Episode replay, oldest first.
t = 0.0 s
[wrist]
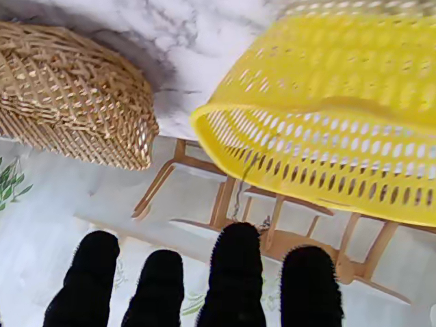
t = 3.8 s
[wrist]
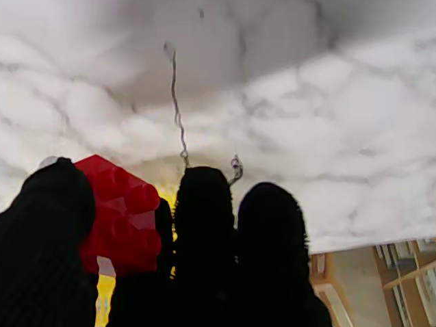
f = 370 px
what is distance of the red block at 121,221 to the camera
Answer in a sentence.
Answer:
Looking through the camera, the red block at 121,221 is about 0.112 metres away.
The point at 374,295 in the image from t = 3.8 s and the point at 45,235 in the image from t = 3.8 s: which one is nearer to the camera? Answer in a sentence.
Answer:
Weighing the point at 374,295 in the image from t = 3.8 s against the point at 45,235 in the image from t = 3.8 s for camera distance, the nearer is the point at 45,235 in the image from t = 3.8 s.
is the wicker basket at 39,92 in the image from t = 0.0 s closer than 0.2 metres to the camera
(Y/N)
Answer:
N
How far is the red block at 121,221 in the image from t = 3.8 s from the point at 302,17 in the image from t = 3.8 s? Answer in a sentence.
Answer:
The distance of the red block at 121,221 in the image from t = 3.8 s from the point at 302,17 in the image from t = 3.8 s is about 0.089 metres.
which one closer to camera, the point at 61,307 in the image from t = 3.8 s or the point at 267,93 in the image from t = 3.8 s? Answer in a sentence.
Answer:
Measured from the camera, the closer of the point at 61,307 in the image from t = 3.8 s and the point at 267,93 in the image from t = 3.8 s is the point at 61,307 in the image from t = 3.8 s.
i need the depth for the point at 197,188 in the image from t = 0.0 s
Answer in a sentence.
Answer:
Along the camera's viewing axis, the point at 197,188 in the image from t = 0.0 s is 0.775 metres out.
